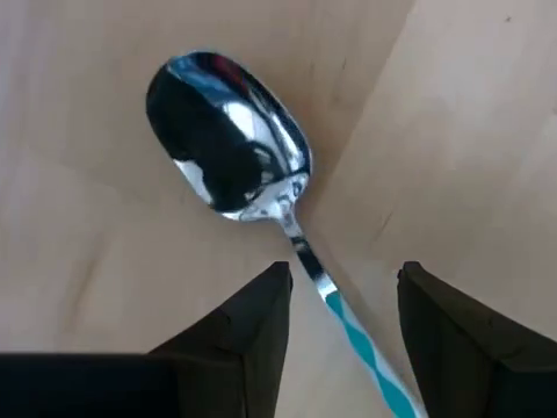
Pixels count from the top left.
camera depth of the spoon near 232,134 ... 9.6 cm
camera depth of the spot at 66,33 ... 11.5 cm
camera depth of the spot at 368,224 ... 10.9 cm
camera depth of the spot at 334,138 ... 10.6 cm
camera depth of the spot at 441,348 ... 7.5 cm
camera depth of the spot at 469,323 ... 6.7 cm
